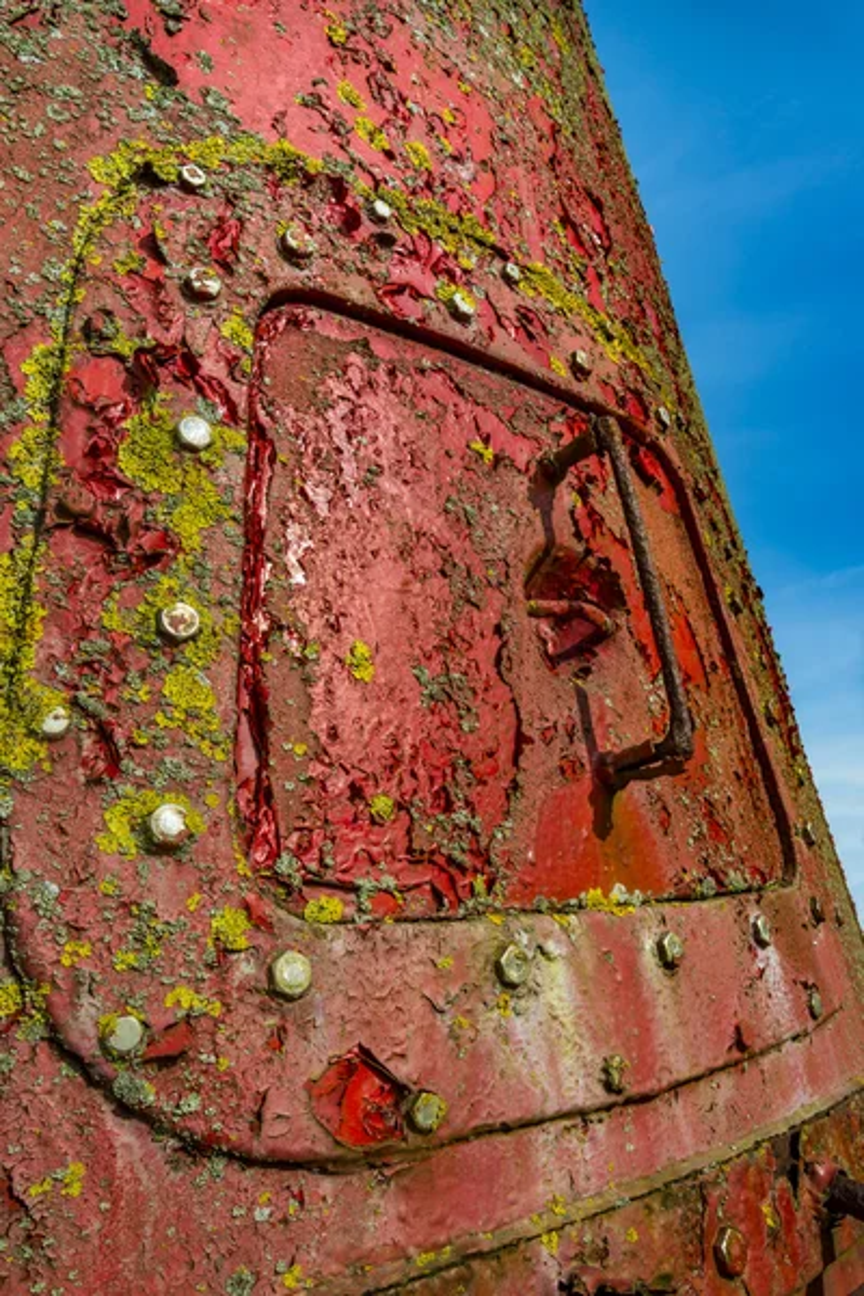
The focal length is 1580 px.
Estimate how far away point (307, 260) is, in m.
1.01
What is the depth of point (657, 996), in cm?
97.4
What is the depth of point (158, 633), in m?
0.87
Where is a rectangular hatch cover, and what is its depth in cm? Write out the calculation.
Position in the image: (476, 644)
Edge pixels: (273, 316), (644, 895)
Span in the image = √((644 - 273)² + (895 - 316)²) = 688 px
Physical span ≈ 43.0 cm
Distance = focal length × physical span / span in the image = 1580 × 43.0 / 688 = 98.8 cm
